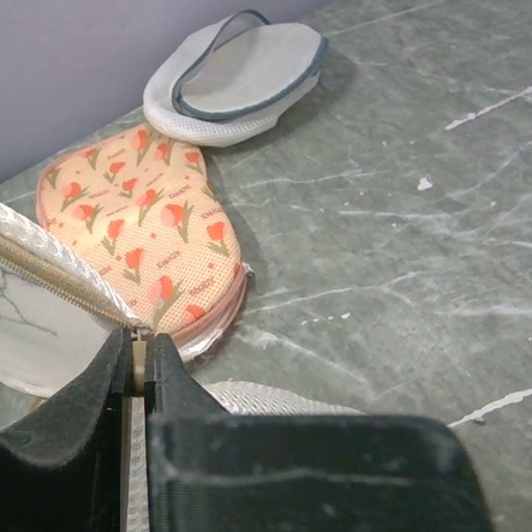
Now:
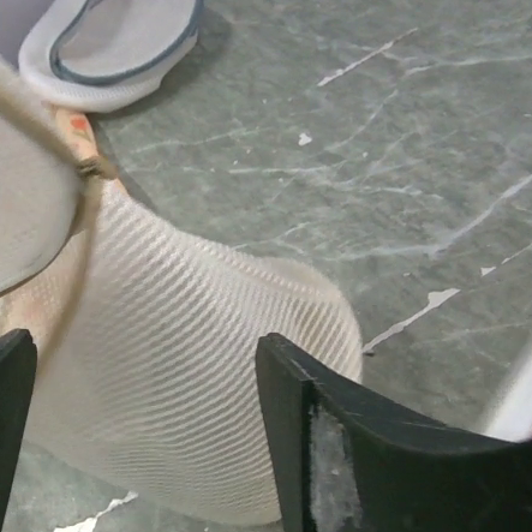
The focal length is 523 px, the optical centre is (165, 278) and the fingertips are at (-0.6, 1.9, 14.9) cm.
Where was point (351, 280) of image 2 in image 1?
[463, 338]
